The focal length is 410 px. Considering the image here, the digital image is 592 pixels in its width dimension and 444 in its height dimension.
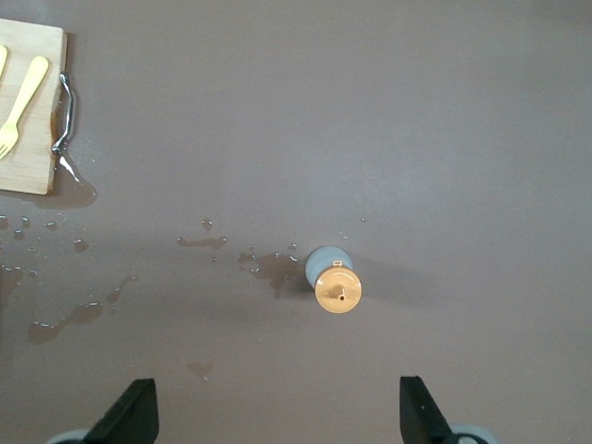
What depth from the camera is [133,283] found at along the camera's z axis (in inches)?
24.72

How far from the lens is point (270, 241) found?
2.049ft

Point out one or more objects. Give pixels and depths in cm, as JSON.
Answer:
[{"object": "bottle", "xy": [336, 285], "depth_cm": 46.4}]

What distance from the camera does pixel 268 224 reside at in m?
0.624

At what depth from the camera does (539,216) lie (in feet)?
2.040

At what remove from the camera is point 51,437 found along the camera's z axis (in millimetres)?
637

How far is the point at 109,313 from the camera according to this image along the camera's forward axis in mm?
630

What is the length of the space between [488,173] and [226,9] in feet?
1.515

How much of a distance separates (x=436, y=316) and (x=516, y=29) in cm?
45.3

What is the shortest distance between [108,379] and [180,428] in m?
0.135

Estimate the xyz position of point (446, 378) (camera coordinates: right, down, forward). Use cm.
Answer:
(23.7, 24.6, 63.2)

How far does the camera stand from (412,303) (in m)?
0.627

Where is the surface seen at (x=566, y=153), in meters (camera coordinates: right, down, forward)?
(0.416, -0.105, 0.619)

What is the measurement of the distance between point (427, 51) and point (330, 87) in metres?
0.155

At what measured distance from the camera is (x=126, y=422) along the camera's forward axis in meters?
0.123
